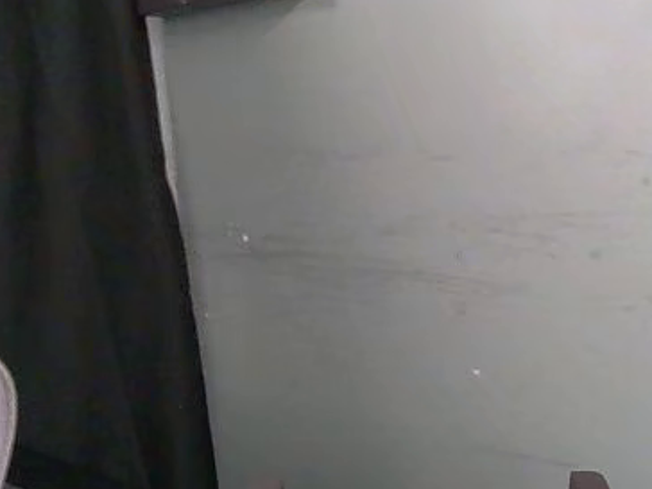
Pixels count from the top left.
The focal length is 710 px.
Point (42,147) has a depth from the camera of 89.3 cm.
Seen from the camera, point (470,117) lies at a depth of 70.8 cm.
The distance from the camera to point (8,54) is 84.9 cm.
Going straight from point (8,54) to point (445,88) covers 51.5 cm.
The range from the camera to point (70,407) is 96.4 cm.
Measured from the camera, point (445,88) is 71.8 cm away.
